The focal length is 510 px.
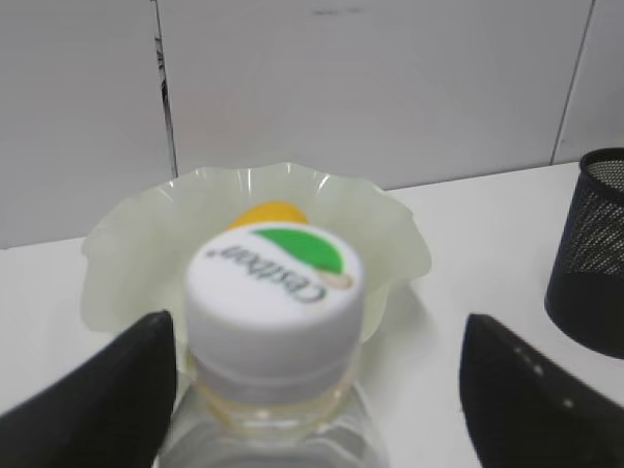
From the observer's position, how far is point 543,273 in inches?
14.78

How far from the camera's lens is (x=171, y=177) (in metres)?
0.416

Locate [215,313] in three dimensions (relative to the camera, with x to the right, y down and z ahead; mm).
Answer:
(-15, 12, 79)

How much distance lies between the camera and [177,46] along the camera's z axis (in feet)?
1.206

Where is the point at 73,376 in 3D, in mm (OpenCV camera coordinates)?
(-41, 24, 89)

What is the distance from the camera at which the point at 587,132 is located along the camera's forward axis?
54.6 centimetres

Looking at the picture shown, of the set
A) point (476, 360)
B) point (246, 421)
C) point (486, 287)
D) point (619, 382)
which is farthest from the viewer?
point (486, 287)

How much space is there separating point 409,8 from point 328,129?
0.383ft

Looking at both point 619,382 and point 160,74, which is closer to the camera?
point 619,382

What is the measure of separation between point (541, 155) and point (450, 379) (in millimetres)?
344

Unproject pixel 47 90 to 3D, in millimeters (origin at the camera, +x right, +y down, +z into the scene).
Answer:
(-186, -100, 355)

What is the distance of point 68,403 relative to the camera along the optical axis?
0.265 ft

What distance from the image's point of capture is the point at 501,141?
513 millimetres

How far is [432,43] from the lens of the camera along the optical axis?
43.4 centimetres

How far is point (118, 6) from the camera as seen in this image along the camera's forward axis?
341 millimetres

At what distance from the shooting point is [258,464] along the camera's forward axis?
3.59 inches

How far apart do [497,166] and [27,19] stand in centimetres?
43.2

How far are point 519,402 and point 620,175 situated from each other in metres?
0.285

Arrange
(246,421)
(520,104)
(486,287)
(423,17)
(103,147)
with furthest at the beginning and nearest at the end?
(520,104) > (423,17) > (103,147) > (486,287) > (246,421)

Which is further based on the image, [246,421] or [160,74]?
[160,74]

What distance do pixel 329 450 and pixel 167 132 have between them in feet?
1.135

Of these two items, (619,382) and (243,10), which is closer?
(619,382)

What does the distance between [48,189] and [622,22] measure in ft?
1.761
